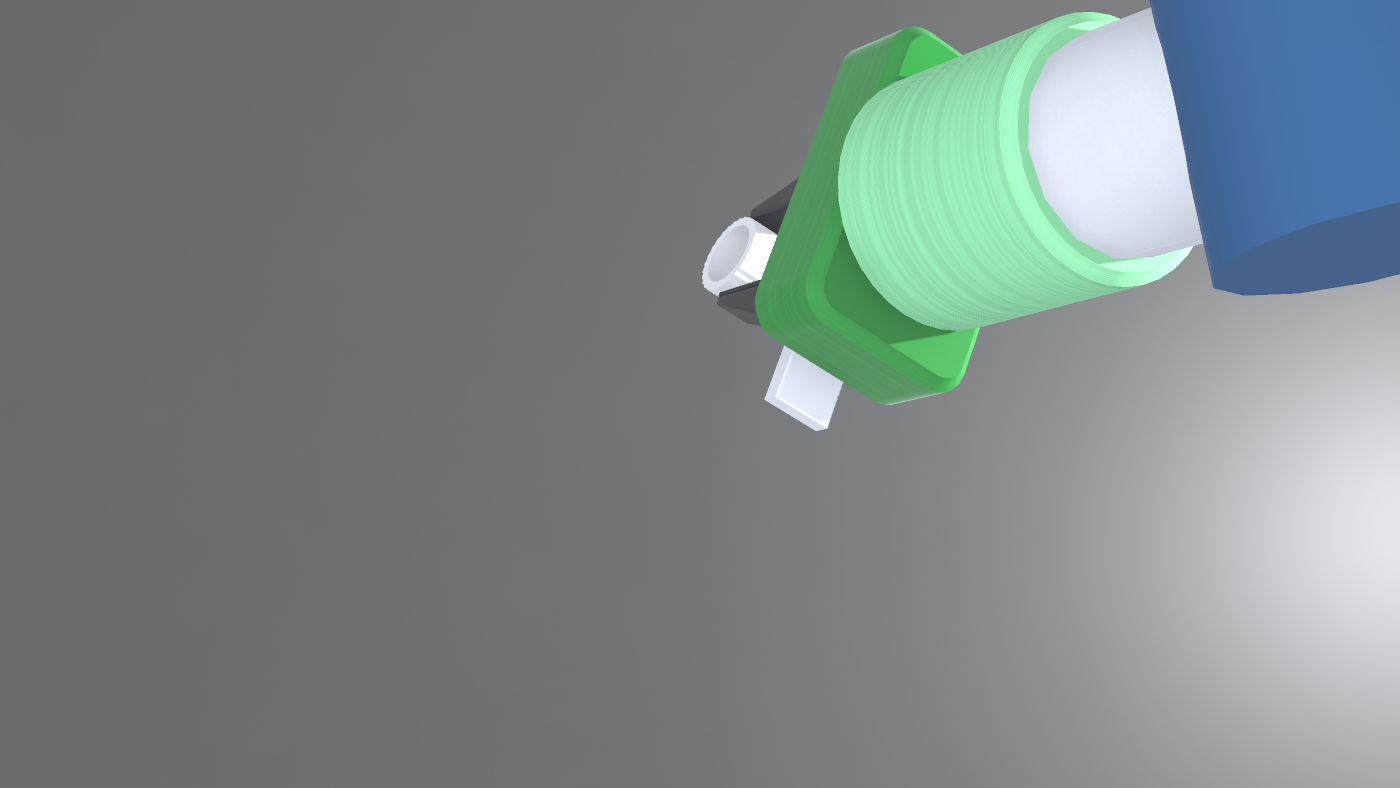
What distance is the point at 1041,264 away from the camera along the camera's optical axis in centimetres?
60.9

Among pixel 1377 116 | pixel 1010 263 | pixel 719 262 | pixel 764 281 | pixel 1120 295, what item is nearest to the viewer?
pixel 1377 116

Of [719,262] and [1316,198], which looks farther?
[719,262]

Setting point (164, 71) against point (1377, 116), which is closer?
point (1377, 116)

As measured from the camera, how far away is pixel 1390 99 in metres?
0.519

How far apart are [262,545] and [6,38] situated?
0.807ft

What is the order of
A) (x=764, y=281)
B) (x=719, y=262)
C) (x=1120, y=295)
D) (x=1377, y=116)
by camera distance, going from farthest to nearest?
(x=1120, y=295) → (x=719, y=262) → (x=764, y=281) → (x=1377, y=116)

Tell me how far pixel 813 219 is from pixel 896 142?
0.039m

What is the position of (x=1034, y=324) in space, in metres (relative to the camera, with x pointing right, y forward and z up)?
(0.140, 1.099, 0.029)

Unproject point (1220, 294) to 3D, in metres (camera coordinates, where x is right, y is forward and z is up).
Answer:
(0.219, 1.104, 0.042)

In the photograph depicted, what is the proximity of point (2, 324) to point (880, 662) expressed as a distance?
0.388m

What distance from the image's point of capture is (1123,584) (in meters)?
1.076

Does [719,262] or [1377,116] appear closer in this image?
[1377,116]

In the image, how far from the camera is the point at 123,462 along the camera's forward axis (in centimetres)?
107.6

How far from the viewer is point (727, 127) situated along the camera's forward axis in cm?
111.4

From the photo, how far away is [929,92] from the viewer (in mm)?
632

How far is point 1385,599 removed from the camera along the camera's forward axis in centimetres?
107.8

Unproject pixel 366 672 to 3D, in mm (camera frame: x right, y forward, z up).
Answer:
(-135, 1060, -113)

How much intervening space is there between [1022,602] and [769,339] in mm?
151

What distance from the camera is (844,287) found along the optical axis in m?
0.653

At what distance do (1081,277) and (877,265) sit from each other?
0.060 m

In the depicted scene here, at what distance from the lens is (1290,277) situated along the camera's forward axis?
0.565 m

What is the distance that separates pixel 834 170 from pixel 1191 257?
47.3 cm
